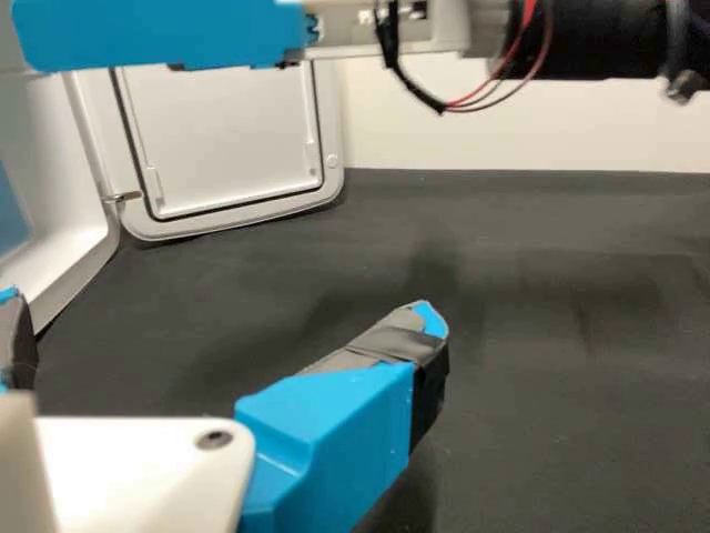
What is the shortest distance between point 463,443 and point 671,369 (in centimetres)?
15.3

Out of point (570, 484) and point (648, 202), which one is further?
point (648, 202)

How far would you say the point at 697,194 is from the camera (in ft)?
1.969

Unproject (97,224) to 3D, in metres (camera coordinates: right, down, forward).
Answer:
(-0.270, -0.046, 0.530)

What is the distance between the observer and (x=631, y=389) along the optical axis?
0.306 metres

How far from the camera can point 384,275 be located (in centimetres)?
46.0

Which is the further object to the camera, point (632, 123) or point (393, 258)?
point (632, 123)

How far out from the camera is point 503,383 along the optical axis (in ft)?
1.038

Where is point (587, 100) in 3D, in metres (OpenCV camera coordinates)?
(0.310, -0.222, 0.663)

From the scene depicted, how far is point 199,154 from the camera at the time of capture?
55.5cm

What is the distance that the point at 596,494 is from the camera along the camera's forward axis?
24.2 centimetres

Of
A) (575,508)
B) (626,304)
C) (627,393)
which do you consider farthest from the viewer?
(626,304)

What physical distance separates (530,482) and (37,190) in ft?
1.674

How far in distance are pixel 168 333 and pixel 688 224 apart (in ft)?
1.712

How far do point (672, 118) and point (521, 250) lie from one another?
0.338 meters

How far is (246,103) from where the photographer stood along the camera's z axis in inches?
21.97

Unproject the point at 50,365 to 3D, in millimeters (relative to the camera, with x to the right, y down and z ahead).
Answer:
(-219, 71, 366)

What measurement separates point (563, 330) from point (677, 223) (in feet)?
0.868

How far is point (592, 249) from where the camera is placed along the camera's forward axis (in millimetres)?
486

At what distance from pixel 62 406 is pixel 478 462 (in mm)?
260

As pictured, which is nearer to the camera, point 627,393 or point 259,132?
point 627,393

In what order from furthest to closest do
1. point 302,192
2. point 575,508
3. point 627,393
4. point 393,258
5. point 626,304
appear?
point 302,192, point 393,258, point 626,304, point 627,393, point 575,508

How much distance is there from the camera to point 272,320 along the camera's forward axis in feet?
1.321
